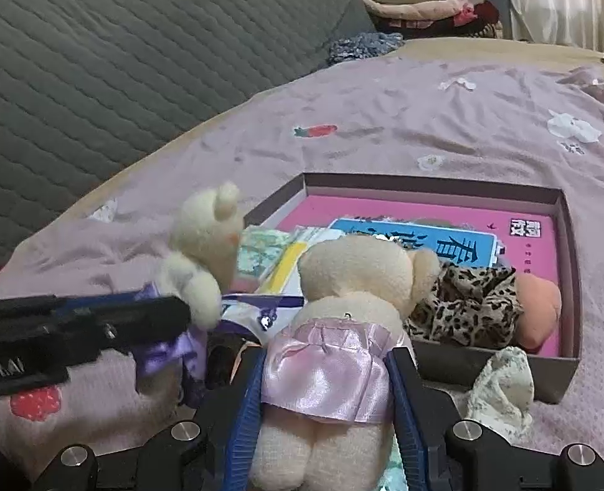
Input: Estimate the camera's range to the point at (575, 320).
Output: 19.0 centimeters.
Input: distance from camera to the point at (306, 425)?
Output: 10.2 centimeters.
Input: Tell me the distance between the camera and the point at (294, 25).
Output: 118.4 centimeters.
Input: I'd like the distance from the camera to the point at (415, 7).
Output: 155.3 centimeters.
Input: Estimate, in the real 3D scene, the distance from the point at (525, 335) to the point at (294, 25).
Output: 129.5 centimeters.
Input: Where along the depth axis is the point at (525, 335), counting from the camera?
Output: 19.4 centimeters.
